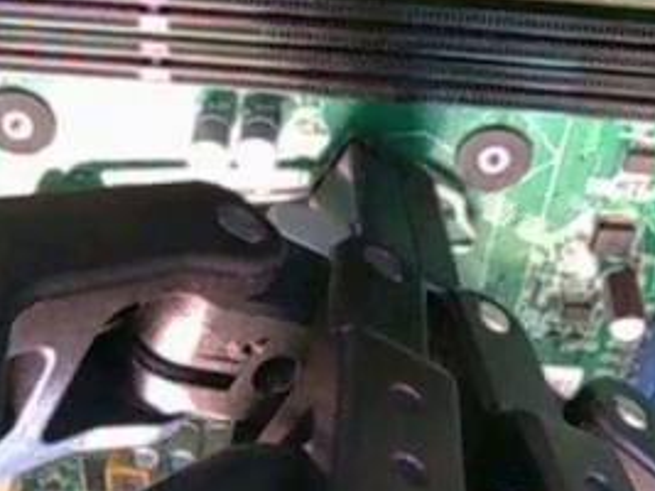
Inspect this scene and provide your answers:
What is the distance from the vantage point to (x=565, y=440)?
0.10 m

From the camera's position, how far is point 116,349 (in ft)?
0.36

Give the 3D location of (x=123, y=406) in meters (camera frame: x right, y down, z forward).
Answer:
(-0.023, 0.018, 0.109)

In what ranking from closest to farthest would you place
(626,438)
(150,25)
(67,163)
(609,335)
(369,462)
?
(369,462) < (626,438) < (150,25) < (67,163) < (609,335)

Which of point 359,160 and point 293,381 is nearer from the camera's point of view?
point 293,381

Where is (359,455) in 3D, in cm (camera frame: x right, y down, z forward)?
(0.3, 1.7, 8.1)

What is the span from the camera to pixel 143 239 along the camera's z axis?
99 mm

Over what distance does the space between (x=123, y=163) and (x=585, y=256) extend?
80mm

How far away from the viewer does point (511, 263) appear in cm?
17.0

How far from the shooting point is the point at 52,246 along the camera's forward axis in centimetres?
9.1

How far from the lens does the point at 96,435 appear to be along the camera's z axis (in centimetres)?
10.5

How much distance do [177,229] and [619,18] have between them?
0.230 feet

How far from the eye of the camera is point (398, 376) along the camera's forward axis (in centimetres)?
9.4

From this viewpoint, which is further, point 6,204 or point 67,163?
point 67,163

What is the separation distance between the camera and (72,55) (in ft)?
0.46

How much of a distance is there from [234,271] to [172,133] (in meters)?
0.06

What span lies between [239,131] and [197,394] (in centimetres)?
5.4

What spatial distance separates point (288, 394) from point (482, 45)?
0.06 m

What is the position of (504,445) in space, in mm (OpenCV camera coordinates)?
(19, 21, 102)

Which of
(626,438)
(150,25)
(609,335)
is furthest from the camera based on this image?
(609,335)

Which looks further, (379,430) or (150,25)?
(150,25)

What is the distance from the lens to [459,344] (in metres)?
0.12

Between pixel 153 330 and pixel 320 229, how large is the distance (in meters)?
0.03
